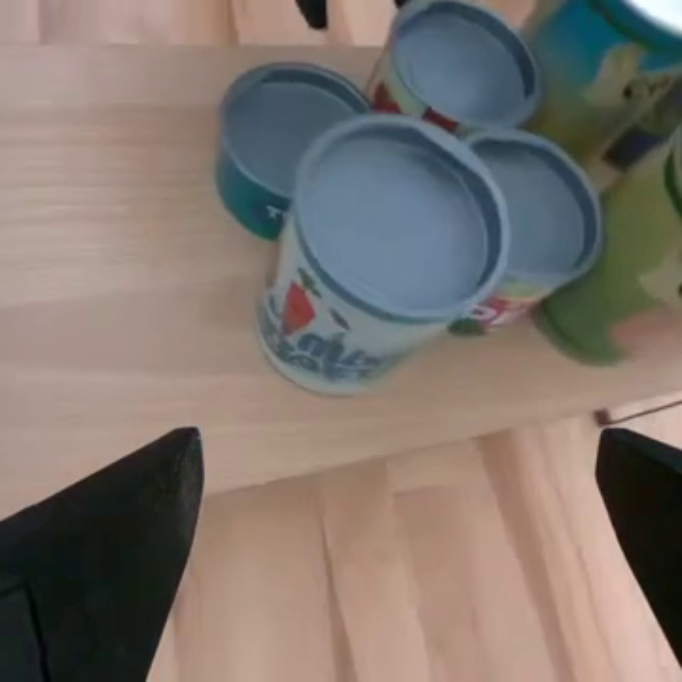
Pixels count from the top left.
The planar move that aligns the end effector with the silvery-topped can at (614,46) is 3.3 inches right and 3.1 inches up.
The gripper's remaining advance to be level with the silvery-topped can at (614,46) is 5.9 inches.
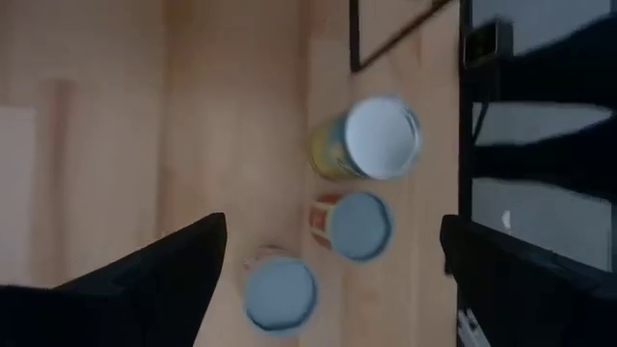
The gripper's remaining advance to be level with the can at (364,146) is 5.3 inches.
